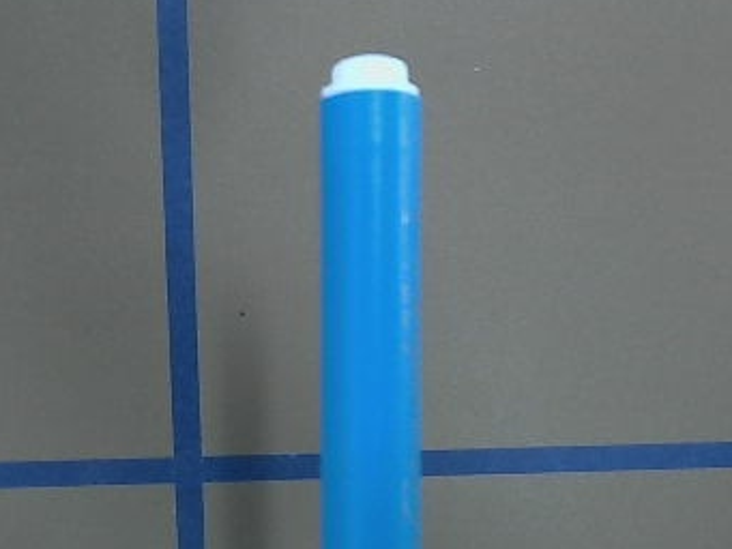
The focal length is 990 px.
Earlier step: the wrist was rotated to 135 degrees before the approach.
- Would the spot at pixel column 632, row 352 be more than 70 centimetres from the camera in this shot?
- nope
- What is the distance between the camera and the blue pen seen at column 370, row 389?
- 13.5 centimetres
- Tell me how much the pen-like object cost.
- Can't tell from the photo.
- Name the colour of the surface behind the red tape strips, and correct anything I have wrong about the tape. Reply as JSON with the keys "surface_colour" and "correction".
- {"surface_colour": "grey", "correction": "The tape strips are dark blue, not red."}
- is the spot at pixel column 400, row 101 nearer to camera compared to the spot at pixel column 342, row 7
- yep
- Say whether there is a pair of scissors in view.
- No, there are no scissors in view.
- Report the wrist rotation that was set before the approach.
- The wrist was rotated to 135 degrees.
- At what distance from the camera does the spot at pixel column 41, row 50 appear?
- 32.2 centimetres
